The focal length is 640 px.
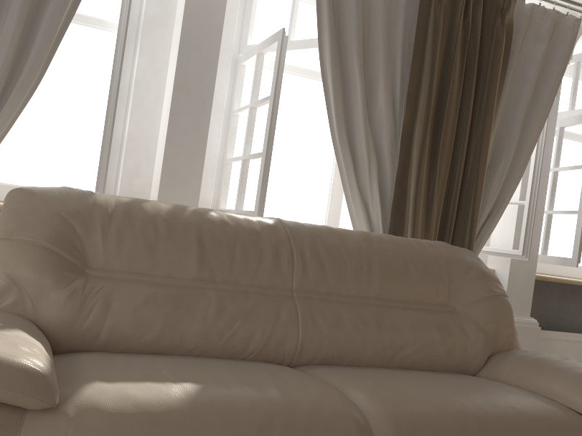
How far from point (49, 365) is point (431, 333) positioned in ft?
4.18

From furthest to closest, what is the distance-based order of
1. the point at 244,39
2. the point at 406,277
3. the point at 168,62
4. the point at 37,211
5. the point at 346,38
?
1. the point at 244,39
2. the point at 168,62
3. the point at 346,38
4. the point at 406,277
5. the point at 37,211

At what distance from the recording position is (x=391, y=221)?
2986mm

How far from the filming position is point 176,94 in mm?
3006

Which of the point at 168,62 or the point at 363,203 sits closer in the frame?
the point at 363,203

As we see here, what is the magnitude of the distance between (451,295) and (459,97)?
123 centimetres

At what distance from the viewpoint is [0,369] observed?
119 centimetres

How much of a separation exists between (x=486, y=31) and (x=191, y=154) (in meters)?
1.57

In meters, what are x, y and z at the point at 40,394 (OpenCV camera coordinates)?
(-0.48, 0.34, 1.21)

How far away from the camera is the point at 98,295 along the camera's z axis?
5.68 ft

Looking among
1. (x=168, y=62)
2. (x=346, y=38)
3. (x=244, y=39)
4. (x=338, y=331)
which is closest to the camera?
(x=338, y=331)

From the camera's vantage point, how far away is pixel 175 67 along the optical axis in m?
3.01

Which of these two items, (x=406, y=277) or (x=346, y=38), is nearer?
(x=406, y=277)

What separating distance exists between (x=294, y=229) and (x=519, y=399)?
87 centimetres

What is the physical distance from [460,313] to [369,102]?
1192mm

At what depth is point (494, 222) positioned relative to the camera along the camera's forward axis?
3.29 m

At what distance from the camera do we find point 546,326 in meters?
4.39

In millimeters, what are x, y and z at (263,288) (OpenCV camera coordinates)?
(-88, 221, 1988)

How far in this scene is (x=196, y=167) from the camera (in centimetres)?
305

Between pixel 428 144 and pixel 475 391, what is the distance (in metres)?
1.49

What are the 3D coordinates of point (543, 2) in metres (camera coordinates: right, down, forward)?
(1.39, -1.19, 3.57)

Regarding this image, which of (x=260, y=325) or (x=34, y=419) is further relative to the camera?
(x=260, y=325)

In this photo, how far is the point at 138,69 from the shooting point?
10.8ft
